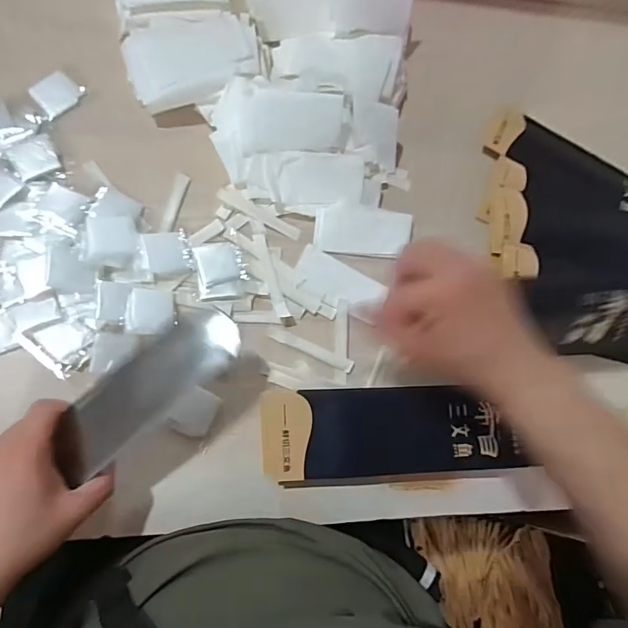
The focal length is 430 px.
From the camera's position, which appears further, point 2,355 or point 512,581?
point 512,581

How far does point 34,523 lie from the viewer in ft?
0.855

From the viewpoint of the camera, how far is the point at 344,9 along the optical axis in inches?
18.50

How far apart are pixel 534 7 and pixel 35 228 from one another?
627mm

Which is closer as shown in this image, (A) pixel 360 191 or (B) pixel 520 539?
(A) pixel 360 191

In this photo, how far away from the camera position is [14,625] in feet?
1.115

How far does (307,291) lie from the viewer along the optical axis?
0.439m

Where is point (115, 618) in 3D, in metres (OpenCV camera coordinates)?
(-0.139, 0.213, 0.266)

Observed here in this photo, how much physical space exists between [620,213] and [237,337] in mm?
450

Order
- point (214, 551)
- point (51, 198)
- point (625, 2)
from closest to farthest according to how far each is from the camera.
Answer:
point (214, 551), point (51, 198), point (625, 2)

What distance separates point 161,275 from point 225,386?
12.2 centimetres

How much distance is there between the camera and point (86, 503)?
29.2cm

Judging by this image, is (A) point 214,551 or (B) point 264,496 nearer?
(A) point 214,551

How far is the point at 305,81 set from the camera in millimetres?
436

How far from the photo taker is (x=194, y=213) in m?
0.431

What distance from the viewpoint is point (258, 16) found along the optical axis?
0.478m

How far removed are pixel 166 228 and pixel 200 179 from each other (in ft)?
0.198

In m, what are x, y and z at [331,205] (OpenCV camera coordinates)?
(0.013, -0.107, 0.454)

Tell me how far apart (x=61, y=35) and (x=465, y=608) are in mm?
1069

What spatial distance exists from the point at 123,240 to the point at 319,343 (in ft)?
0.696

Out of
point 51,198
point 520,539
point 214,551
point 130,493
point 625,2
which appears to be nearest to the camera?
point 214,551

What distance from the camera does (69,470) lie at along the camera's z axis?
302 mm

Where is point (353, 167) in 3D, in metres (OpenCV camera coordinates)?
(0.035, -0.142, 0.453)
